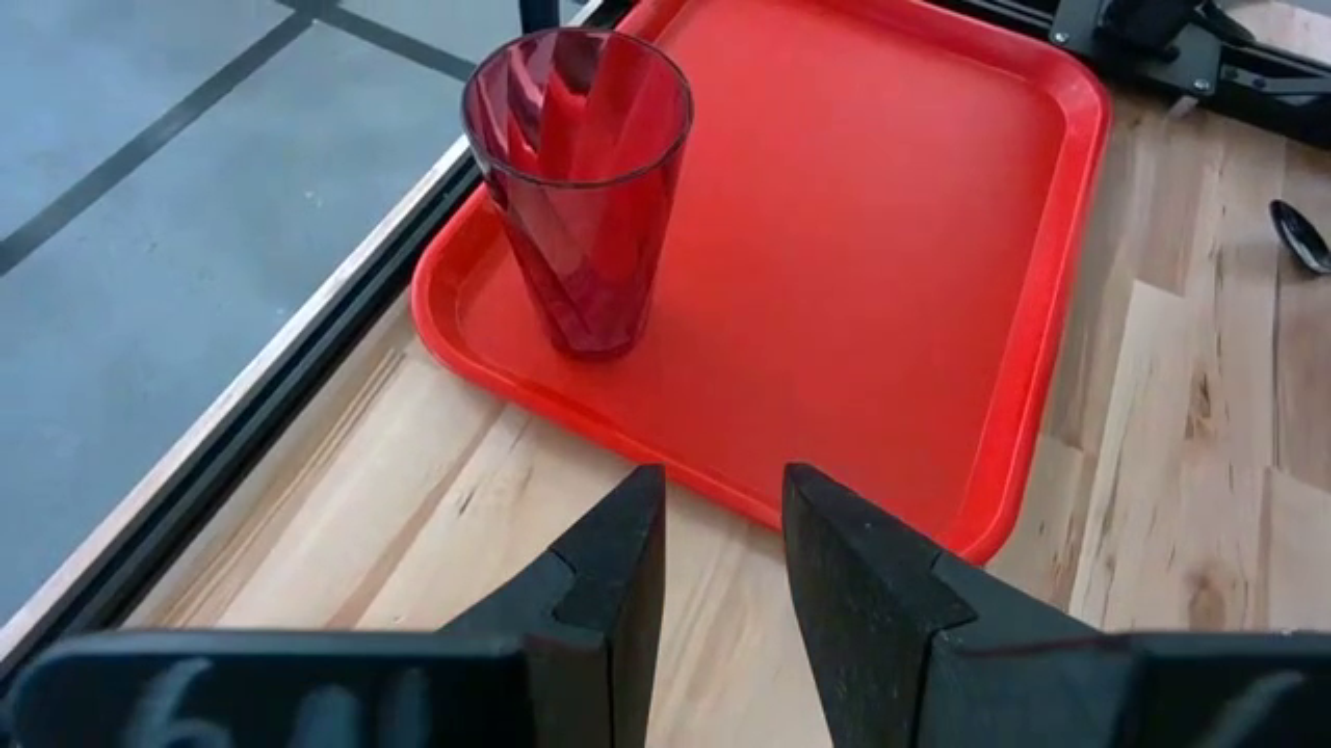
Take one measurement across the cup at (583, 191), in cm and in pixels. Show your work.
Physical size ≈ 8.2 cm
Endpoints: (481, 168), (671, 211)
Size in pixels = √((671 − 481)² + (211 − 168)²) = 195 px
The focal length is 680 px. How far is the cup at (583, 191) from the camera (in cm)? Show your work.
Distance = focal length × physical size ÷ size in pixels = 680 × 8.2 ÷ 195 = 28.6 cm
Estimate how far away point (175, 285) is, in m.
1.36
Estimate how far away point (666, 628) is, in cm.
32.4
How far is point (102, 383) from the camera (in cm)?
125.3
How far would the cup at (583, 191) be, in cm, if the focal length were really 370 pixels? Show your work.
Distance = focal length × physical size ÷ size in pixels = 370 × 8.2 ÷ 195 = 15.6 cm
